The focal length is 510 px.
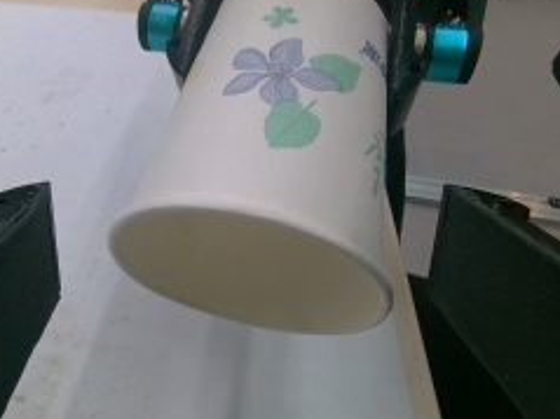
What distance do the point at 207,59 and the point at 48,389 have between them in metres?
0.145

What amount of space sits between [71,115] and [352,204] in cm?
27.4

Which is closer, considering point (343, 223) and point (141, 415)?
point (343, 223)

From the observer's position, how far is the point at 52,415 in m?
0.181

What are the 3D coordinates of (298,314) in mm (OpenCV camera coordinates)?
(4, 25, 124)

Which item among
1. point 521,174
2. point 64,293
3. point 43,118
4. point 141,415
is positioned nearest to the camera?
point 141,415

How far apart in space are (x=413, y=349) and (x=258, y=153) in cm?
15.7

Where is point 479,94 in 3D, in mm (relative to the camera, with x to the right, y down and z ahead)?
(602, -354, 1675)

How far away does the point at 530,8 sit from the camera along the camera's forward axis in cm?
233.2

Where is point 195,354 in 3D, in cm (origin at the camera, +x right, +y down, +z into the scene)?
(-3.6, 6.1, 21.0)

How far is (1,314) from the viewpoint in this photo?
0.075 meters

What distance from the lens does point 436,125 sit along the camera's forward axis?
1.509m

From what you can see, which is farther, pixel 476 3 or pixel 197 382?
pixel 197 382

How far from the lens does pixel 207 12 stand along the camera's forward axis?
15.1cm

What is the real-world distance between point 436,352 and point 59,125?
0.286 metres

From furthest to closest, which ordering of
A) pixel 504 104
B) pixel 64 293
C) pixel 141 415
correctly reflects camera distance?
pixel 504 104
pixel 64 293
pixel 141 415

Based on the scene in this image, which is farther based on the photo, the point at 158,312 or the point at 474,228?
the point at 158,312

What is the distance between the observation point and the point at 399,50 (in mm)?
143

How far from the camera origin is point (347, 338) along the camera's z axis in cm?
23.0

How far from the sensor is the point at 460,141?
1.461m

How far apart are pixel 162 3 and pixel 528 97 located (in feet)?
5.778

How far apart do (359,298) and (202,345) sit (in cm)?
12.0

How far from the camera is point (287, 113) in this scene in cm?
11.1
